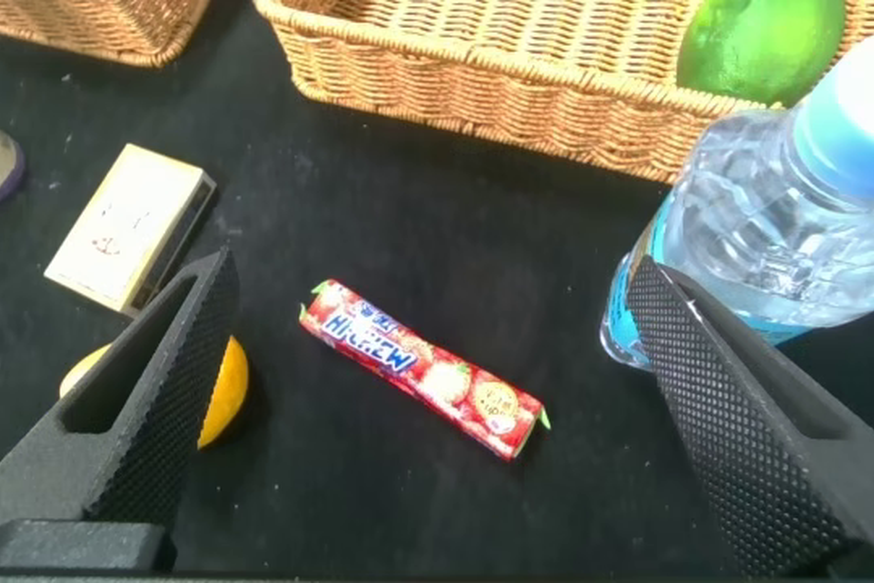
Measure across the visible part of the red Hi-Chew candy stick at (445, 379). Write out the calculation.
Real size ≈ 12.9 cm
Edges: (313, 293), (529, 435)
Size in pixels = √((529 - 313)² + (435 - 293)²) = 258 px
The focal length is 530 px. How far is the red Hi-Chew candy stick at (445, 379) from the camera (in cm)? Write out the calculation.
Depth = focal length · real size / size in pixels = 530 · 12.9 / 258 = 26.5 cm
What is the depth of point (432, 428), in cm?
25.9
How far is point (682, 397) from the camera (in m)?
0.10
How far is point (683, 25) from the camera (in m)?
0.30
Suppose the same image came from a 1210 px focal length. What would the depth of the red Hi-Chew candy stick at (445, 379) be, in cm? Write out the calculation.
Depth = focal length · real size / size in pixels = 1210 · 12.9 / 258 = 60.5 cm
